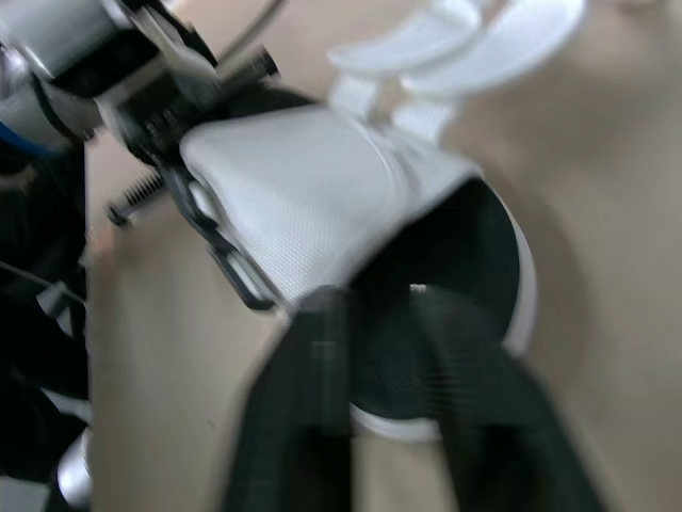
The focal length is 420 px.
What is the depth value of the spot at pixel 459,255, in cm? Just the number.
13.4
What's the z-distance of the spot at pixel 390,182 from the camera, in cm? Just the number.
14.1
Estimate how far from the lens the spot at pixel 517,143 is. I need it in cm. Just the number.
18.2
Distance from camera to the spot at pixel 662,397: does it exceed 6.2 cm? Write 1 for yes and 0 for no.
1
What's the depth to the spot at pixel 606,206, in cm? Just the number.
14.8
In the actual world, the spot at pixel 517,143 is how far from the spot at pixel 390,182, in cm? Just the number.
7.7
